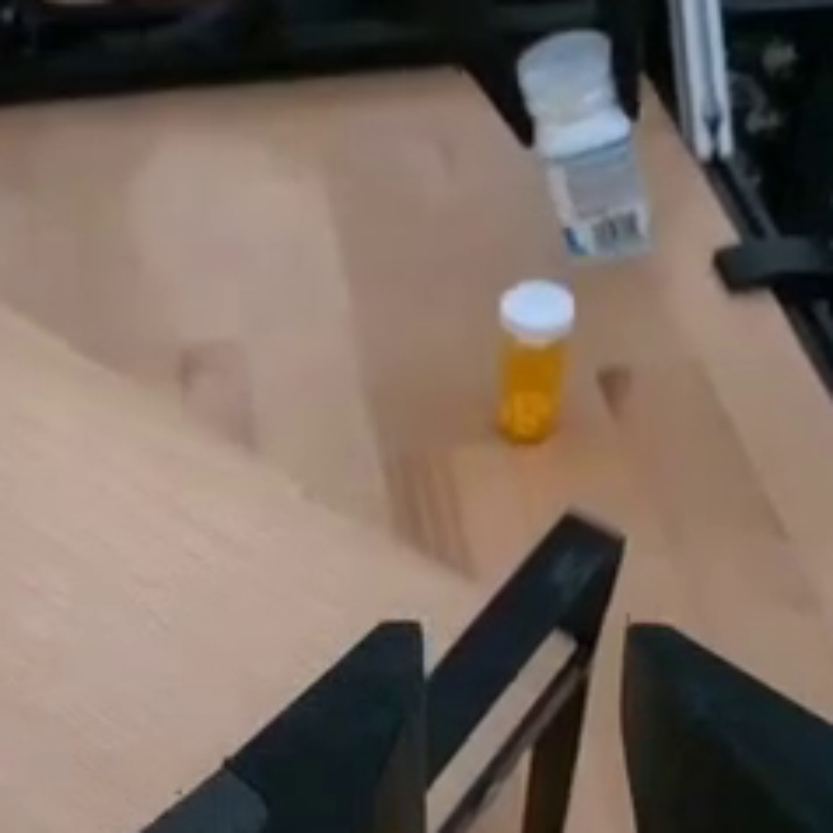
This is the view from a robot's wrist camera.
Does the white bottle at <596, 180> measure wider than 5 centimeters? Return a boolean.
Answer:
false
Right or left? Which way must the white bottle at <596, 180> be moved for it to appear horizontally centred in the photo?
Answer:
left
